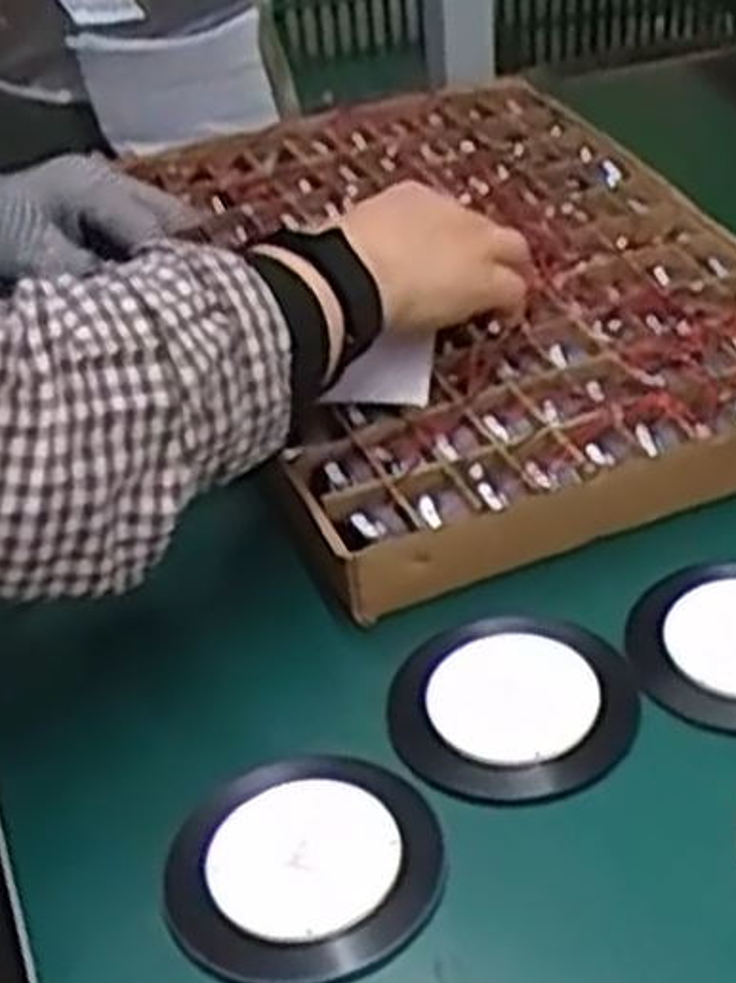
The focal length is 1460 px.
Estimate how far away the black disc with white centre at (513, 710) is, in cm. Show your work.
Edges: (385, 710), (640, 710)
Actual size ≈ 10.4 cm
Apparent size = 640 - 385 = 255 px
Distance from the camera = focal length · actual size / apparent size = 1460 · 10.4 / 255 = 59.5 cm
